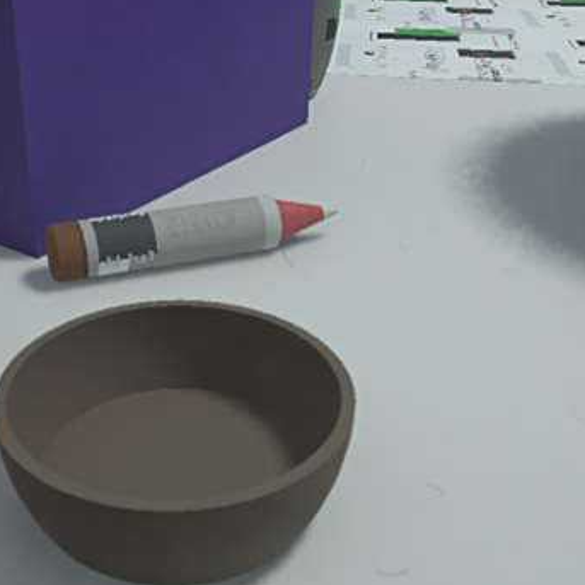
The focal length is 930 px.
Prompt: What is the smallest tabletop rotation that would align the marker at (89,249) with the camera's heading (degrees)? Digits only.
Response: 64

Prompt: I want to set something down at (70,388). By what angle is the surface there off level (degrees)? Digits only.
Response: 73

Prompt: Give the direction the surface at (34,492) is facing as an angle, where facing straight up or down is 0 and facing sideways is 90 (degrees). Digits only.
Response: 84

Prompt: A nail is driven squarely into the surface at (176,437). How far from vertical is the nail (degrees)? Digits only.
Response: 0

